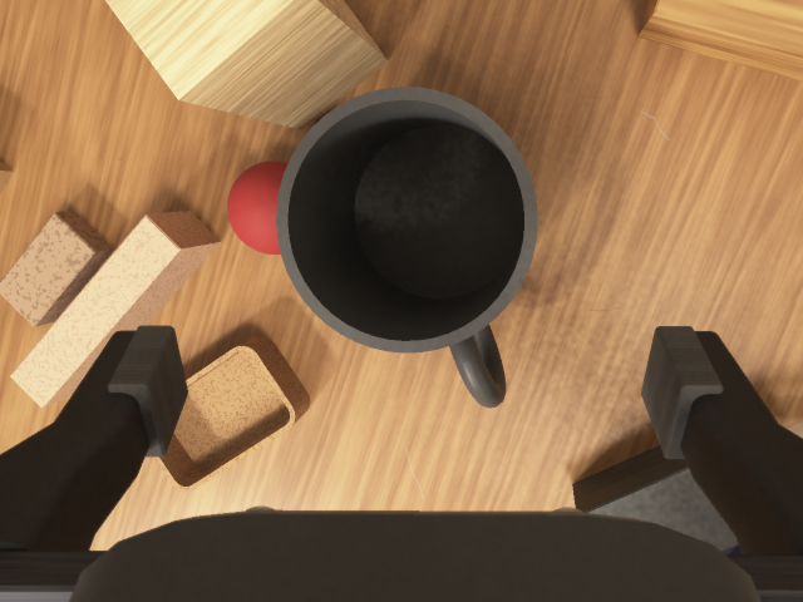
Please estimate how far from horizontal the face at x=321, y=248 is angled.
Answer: 90°
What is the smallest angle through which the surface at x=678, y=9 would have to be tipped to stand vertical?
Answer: 90°
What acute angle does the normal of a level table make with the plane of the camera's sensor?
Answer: 77°
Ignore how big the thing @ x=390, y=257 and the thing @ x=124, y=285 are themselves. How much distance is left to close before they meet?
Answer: 65 mm
